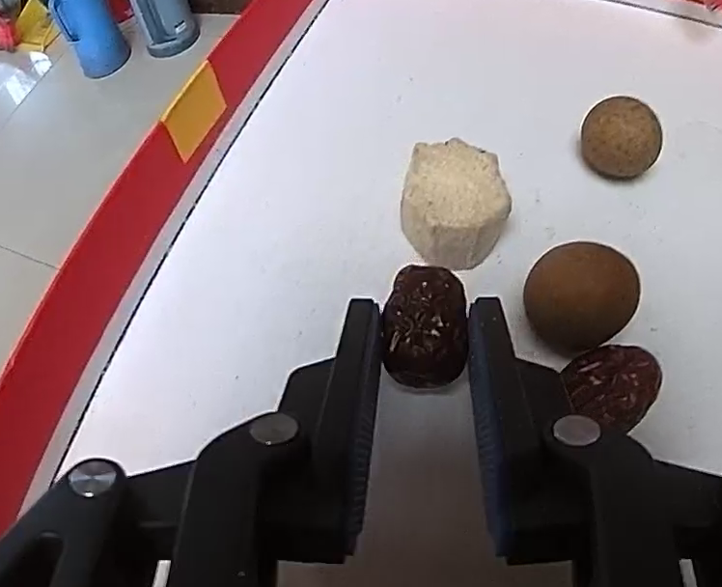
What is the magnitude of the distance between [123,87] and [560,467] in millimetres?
1593

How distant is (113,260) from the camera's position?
136 mm

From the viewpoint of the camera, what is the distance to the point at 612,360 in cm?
11.4

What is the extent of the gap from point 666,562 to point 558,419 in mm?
32

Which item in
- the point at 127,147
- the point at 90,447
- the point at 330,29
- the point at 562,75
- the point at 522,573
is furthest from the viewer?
the point at 127,147

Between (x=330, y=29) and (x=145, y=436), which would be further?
(x=330, y=29)

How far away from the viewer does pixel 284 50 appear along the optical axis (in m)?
0.186

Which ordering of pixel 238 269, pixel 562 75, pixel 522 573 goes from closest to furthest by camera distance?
pixel 522 573, pixel 238 269, pixel 562 75

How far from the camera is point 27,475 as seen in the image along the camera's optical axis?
0.117 m

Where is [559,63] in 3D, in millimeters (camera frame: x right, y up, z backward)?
(67, 76, -180)

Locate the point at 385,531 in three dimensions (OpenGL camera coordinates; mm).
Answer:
(4, -50, -117)

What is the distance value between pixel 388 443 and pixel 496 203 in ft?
0.195

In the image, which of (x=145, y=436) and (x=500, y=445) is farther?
(x=145, y=436)

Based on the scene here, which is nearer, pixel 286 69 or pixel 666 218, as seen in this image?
pixel 666 218

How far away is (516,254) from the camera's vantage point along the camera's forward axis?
0.144m

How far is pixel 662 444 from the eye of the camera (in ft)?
0.381

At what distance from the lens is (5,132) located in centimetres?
140.7

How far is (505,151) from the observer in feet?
0.532

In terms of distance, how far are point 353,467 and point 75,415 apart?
0.274ft

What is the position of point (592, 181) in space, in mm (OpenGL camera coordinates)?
(64, 29, -153)

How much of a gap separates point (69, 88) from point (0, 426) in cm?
164.8

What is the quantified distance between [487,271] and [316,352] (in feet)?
0.149

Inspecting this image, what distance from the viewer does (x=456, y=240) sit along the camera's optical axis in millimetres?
133
